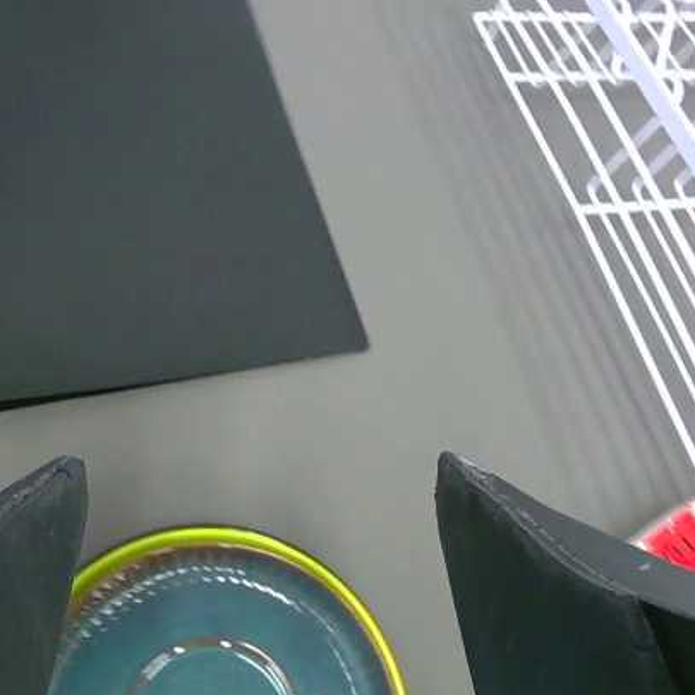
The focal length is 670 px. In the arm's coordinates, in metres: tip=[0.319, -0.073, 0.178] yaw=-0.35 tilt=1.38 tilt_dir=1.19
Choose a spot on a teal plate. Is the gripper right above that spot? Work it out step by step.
Teal plate: pixel (223, 671)
Where the gripper would land: (215, 593)
Gap right in the picture: about 0.004 m
Gap up in the picture: about -0.028 m
Picture right, in the arm's axes = (cos(yaw), sin(yaw)) = (cos(-0.35), sin(-0.35)) = (0.939, -0.343)
Picture up, in the arm's axes = (-sin(yaw), cos(yaw)) = (0.343, 0.939)
Move = gap right * picture right + gap up * picture up = 0.004 * (0.939, -0.343) + (-0.028) * (0.343, 0.939) = (-0.006, -0.028) m
Target = tip + move = (0.319, -0.073) + (-0.006, -0.028) = (0.313, -0.101) m
Length of the move = sqrt((-0.006)^2 + (-0.028)^2) = 0.029 m
Lined up (within 0.02 m)? 0.029 >= 0.02, so no
